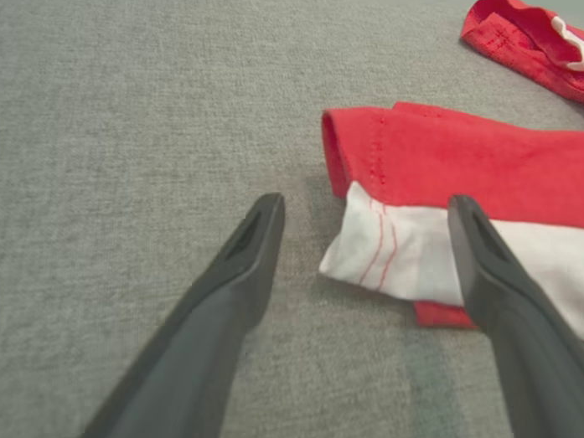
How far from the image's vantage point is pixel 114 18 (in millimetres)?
179

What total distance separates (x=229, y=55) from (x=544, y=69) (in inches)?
6.36

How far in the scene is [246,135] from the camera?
144 millimetres

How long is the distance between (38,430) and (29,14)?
16.1cm

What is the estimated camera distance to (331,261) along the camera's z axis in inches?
3.97

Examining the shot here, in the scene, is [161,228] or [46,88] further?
[46,88]

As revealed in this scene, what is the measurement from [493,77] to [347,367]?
0.17m

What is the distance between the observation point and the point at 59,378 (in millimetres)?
95

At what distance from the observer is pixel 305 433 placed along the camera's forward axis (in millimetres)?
94

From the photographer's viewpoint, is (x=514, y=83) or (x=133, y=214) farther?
(x=514, y=83)

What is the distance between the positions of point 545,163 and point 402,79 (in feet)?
0.28

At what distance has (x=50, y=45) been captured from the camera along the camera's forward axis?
161 mm

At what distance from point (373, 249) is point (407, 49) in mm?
144

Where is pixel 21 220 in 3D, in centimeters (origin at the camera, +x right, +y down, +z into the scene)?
(-7.0, 0.0, 11.5)

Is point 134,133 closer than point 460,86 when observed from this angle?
Yes

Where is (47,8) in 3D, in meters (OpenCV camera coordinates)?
(-0.103, -0.089, 0.177)

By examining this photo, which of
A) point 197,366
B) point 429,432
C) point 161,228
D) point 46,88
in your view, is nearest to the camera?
point 197,366

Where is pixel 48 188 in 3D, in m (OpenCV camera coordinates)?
(-0.067, -0.009, 0.122)

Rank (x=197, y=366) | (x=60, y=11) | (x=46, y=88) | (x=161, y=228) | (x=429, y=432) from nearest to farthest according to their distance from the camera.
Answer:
(x=197, y=366), (x=429, y=432), (x=161, y=228), (x=46, y=88), (x=60, y=11)

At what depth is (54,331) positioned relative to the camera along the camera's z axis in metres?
0.10

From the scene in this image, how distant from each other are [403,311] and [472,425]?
0.103 feet

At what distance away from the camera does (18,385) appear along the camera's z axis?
94 mm

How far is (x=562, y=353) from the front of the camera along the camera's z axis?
0.198ft
